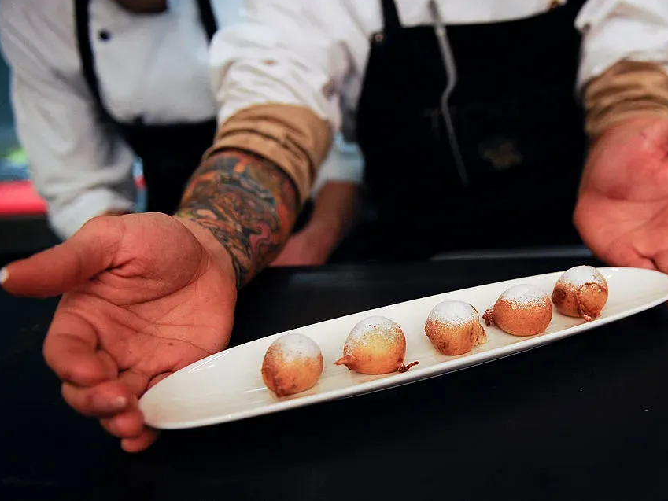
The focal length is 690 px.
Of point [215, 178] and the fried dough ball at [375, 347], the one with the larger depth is point [215, 178].
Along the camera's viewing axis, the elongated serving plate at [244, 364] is 48.5 centimetres out.
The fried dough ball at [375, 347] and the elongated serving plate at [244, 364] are 9.5 centimetres apart.
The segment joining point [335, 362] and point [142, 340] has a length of 13.5 centimetres.
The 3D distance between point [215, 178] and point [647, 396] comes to 42.2 centimetres.
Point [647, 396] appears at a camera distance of 45.4 centimetres.
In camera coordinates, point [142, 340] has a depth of 48.3 centimetres.
